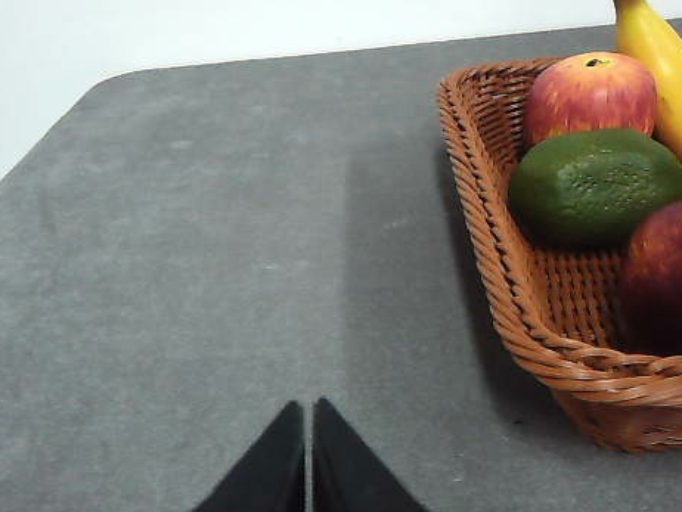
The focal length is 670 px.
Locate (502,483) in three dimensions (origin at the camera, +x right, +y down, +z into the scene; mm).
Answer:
(57, 81, 243)

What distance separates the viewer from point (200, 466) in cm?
25.8

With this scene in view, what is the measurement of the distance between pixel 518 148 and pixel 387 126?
0.127m

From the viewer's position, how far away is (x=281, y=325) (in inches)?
12.90

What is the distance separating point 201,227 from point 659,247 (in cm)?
25.9

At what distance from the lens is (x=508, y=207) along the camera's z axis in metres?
0.345

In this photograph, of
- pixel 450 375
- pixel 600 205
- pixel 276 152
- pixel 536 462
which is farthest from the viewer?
pixel 276 152

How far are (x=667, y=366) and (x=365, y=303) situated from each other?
159mm

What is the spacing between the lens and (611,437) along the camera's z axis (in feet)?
0.792

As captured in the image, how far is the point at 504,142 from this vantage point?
432 mm

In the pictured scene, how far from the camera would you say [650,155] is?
32.0 cm

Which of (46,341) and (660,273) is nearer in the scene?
(660,273)

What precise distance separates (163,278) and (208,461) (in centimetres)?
13.7

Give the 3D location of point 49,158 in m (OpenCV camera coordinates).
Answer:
(-0.235, -0.079, 0.533)

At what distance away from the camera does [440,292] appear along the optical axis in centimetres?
33.9

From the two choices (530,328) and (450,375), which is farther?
(450,375)

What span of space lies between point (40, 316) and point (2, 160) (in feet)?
1.604

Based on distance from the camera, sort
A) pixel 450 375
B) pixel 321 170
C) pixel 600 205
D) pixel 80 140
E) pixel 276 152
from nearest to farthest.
1. pixel 450 375
2. pixel 600 205
3. pixel 321 170
4. pixel 276 152
5. pixel 80 140

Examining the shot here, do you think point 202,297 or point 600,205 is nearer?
point 600,205

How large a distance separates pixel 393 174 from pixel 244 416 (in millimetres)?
227

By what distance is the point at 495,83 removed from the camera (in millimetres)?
435

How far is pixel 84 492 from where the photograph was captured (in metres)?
0.252

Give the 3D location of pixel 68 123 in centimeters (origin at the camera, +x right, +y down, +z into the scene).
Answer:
(-25.3, -12.4, 61.4)
